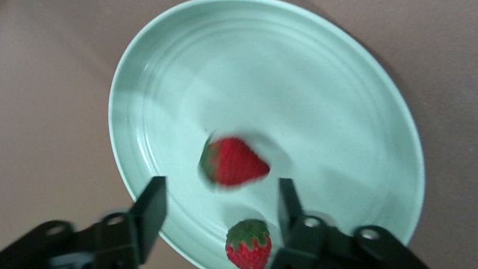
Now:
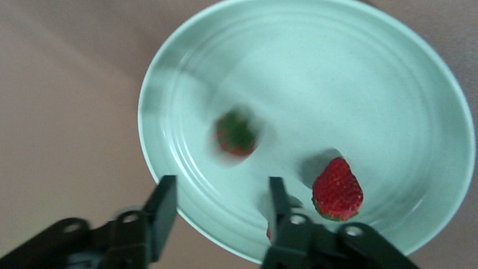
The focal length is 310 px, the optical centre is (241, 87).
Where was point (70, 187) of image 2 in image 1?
[59, 189]
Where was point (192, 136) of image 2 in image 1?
[162, 143]
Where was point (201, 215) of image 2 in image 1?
[166, 227]
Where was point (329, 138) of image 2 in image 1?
[293, 153]
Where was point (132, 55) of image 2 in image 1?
[112, 60]
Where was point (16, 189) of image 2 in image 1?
[15, 187]
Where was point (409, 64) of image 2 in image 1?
[364, 73]
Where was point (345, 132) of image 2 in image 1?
[307, 147]
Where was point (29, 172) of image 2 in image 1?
[26, 170]
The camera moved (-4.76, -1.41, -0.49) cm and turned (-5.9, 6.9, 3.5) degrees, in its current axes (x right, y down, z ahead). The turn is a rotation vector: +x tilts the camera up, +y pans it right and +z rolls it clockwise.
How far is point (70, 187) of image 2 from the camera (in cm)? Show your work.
Match in image 1: (59, 189)
Lens distortion: small
Without the rotation = (59, 189) rotated by (5.9, -6.9, -3.5) degrees = (18, 174)
Parallax in x = 18 - 70 = -52 px
Pixels from centre = 18 - 241 = -223 px
Depth = (focal length * move right - pixels from centre * move ahead) / parallax = (310 * (-4.76) - (-223) * (-0.49)) / (-52) = (-1475.6 - 109.27) / (-52) = -1584.87 / (-52) = 30.5 cm
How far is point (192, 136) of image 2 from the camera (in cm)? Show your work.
Match in image 1: (162, 143)
Lens distortion: small
Without the rotation = (162, 143) rotated by (5.9, -6.9, -3.5) degrees = (125, 118)
Parallax in x = 125 - 192 = -67 px
Pixels from centre = 125 - 241 = -116 px
Depth = (focal length * move right - pixels from centre * move ahead) / parallax = (310 * (-4.76) - (-116) * (-0.49)) / (-67) = (-1475.6 - 56.84) / (-67) = -1532.44 / (-67) = 22.9 cm
